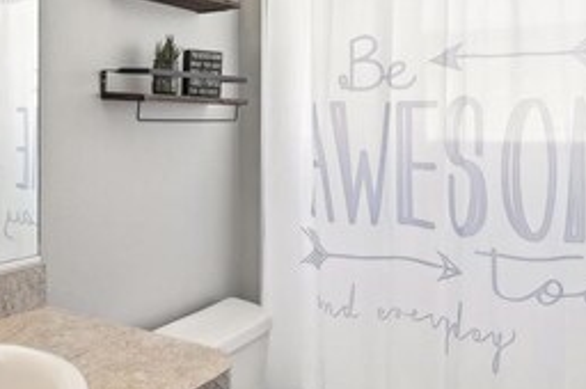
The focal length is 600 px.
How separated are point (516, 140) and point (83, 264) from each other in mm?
1127

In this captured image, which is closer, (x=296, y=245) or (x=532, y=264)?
(x=532, y=264)

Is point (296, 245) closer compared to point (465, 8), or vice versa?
point (465, 8)

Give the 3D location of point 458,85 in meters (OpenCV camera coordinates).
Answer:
(0.44, -0.30, 1.61)

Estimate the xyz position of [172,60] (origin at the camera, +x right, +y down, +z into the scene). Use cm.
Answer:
(-32, -37, 156)

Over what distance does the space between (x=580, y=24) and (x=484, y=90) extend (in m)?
0.28

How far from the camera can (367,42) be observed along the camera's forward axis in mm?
1735

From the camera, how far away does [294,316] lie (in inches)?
74.8

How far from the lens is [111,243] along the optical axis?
1549 millimetres

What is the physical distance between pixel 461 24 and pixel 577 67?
31cm

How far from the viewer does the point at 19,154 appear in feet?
4.22

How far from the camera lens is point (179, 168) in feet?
5.76

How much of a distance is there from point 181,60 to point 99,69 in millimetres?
243

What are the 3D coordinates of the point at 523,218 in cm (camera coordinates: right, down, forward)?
(58, 5, 157)

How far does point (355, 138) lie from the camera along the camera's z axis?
177cm

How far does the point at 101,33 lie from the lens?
1456 millimetres

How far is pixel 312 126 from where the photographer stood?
1841mm

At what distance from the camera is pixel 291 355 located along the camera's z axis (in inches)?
75.4

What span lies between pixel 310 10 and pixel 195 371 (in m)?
1.21

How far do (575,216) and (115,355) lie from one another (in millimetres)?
1123
